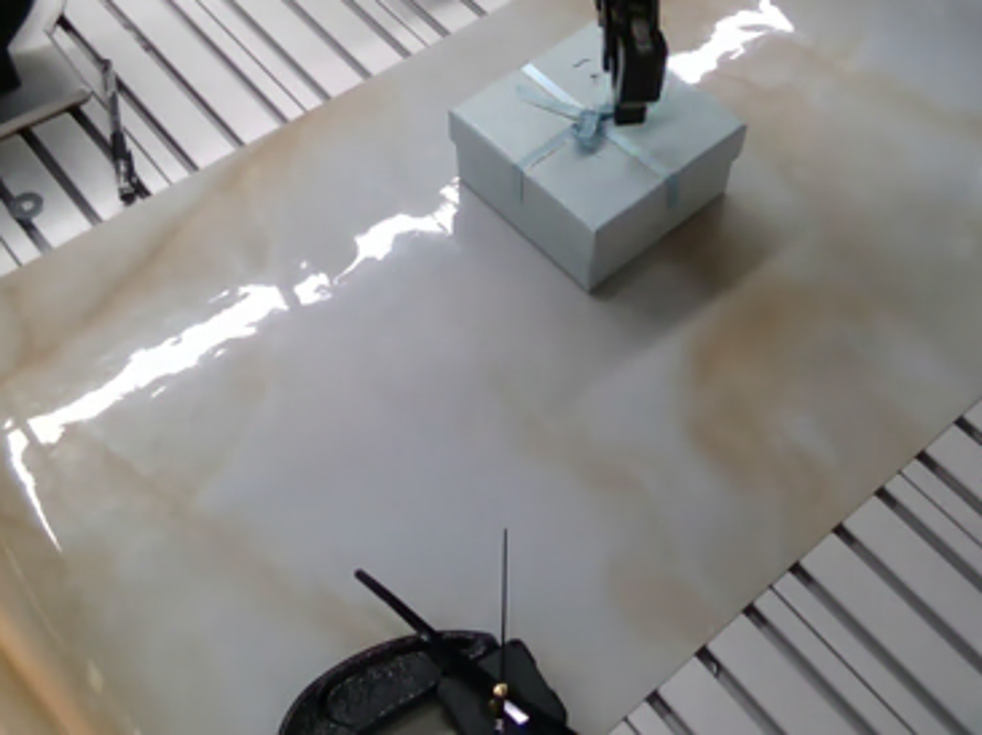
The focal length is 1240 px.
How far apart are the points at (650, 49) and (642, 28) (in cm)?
1.5
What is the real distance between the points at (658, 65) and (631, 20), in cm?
3.2
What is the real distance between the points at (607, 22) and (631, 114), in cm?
7.0
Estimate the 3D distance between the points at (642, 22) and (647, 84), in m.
0.049
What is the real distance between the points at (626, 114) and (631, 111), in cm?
0.4
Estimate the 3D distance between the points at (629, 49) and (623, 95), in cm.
4.4
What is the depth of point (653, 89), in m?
0.776
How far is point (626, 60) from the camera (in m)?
0.744
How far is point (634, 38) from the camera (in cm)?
73.9
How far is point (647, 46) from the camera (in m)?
0.738
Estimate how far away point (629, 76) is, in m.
0.759
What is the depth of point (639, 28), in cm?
74.3
